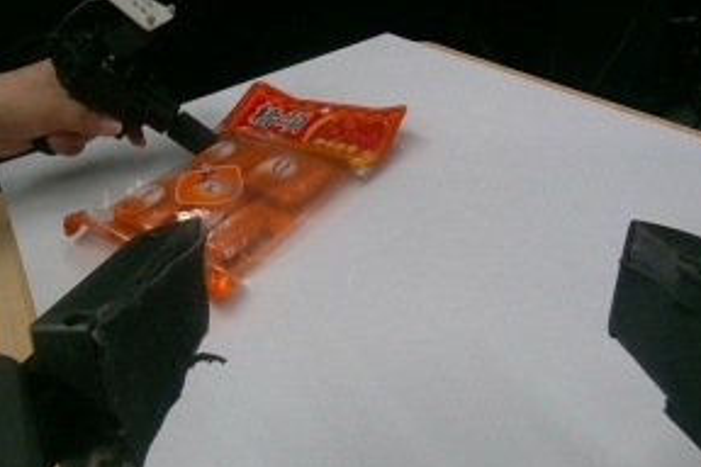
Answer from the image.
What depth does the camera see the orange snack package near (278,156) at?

approx. 18.3 in

